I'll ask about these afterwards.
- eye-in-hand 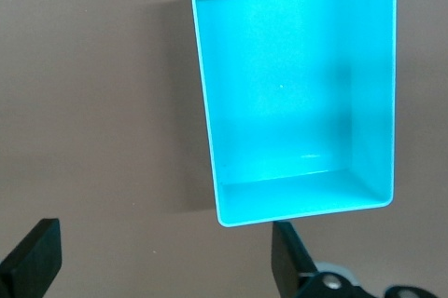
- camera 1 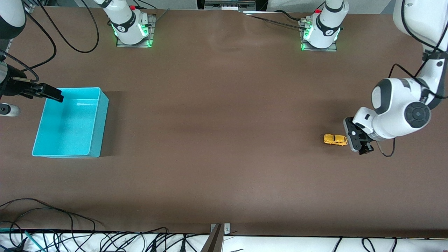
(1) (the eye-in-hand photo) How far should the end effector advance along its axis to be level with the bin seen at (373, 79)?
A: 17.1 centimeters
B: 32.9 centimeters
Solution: B: 32.9 centimeters
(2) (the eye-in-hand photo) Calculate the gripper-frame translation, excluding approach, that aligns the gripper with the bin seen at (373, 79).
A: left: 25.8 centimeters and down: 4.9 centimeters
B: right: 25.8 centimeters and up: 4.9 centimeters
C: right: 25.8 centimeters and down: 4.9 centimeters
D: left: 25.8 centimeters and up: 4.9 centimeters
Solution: B: right: 25.8 centimeters and up: 4.9 centimeters
